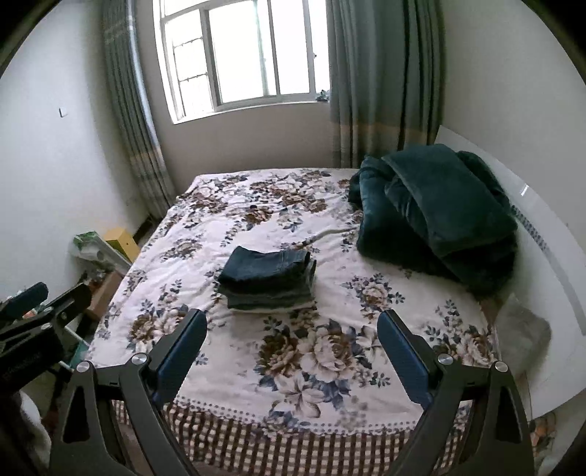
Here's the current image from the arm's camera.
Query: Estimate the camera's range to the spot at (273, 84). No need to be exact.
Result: The spot at (273, 84) is at a depth of 1.6 m.
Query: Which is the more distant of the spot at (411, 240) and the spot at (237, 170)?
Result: Out of the spot at (411, 240) and the spot at (237, 170), the one further from the camera is the spot at (237, 170).
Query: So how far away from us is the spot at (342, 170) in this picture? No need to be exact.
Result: The camera sees the spot at (342, 170) at a depth of 1.6 m.
